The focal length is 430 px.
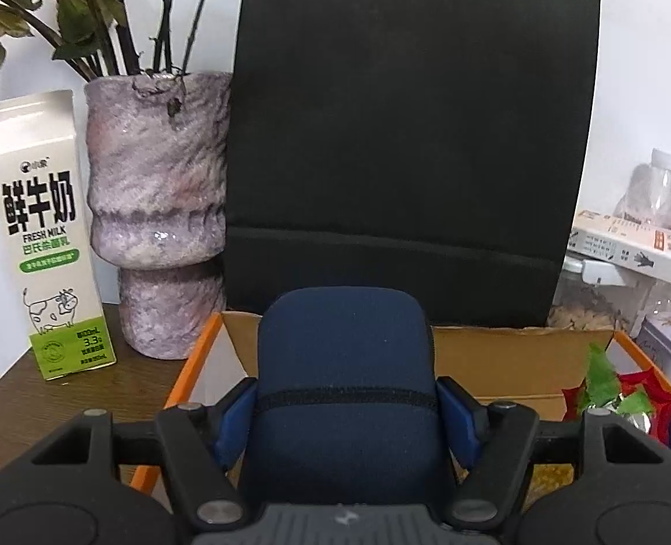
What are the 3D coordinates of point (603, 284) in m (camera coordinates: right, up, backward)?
(0.224, -0.009, -0.313)

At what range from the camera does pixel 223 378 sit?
0.280 m

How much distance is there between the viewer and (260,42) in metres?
0.259

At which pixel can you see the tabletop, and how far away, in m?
[61, 403], 0.289 m

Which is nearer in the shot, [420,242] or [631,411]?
[631,411]

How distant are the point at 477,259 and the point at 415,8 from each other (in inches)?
7.14

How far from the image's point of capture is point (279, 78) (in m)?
0.268

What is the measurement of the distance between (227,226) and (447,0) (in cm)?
22.1

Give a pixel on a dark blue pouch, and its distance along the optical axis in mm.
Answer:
[345, 357], 143 mm

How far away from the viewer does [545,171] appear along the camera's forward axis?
0.883ft

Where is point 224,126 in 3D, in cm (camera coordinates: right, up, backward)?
(-8.2, 10.7, -29.8)

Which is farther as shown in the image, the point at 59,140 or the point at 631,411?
the point at 59,140

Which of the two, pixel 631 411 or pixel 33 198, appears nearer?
pixel 631 411

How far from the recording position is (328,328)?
0.155 metres

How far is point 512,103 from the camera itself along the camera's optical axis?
0.256m

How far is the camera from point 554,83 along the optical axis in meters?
0.244

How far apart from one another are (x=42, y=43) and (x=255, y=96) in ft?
1.055

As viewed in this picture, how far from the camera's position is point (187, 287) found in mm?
343

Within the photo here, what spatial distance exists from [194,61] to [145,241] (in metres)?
0.189
